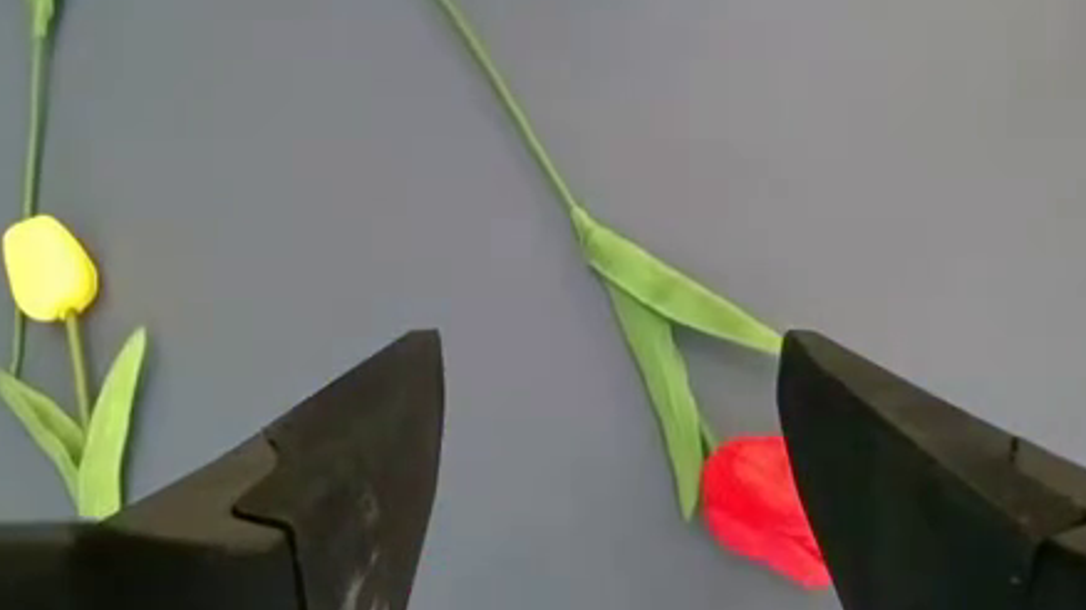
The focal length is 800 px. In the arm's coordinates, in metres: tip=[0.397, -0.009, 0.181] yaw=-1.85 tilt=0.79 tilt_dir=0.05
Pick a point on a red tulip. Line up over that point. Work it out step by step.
Red tulip: at (759, 509)
Spot straight below the gripper: (728, 469)
Offset right in the picture ~ 0.009 m
Offset up in the picture ~ -0.012 m
Picture right, in the arm's axes = (cos(yaw), sin(yaw)) = (cos(-1.85), sin(-1.85)) = (-0.276, -0.961)
Picture up, in the arm's axes = (-sin(yaw), cos(yaw)) = (0.961, -0.276)
Move = offset right * picture right + offset up * picture up = 0.009 * (-0.276, -0.961) + (-0.012) * (0.961, -0.276) = (-0.014, -0.005) m
Goal = tip + move = (0.397, -0.009) + (-0.014, -0.005) = (0.383, -0.014) m
Length of the move = sqrt((-0.014)**2 + (-0.005)**2) = 0.015 m
Lined up to begin with (within 0.02 m)? 0.015 < 0.02, so yes
